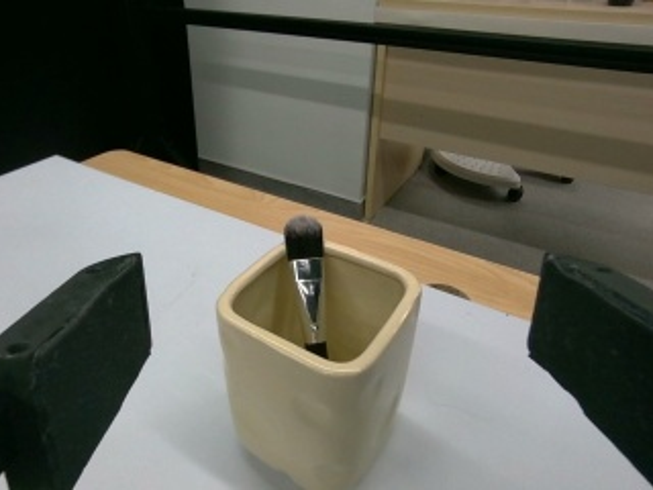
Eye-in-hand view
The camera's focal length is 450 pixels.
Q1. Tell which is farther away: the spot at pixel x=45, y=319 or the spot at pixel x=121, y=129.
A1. That would be the spot at pixel x=121, y=129.

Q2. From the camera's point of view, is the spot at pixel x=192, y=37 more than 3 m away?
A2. no

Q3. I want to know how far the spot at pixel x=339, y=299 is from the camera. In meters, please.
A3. About 0.255 m from the camera.

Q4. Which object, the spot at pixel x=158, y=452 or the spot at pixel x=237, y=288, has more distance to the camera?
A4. I think the spot at pixel x=158, y=452.

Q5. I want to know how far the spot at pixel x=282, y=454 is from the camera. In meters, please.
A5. Close to 0.222 m.

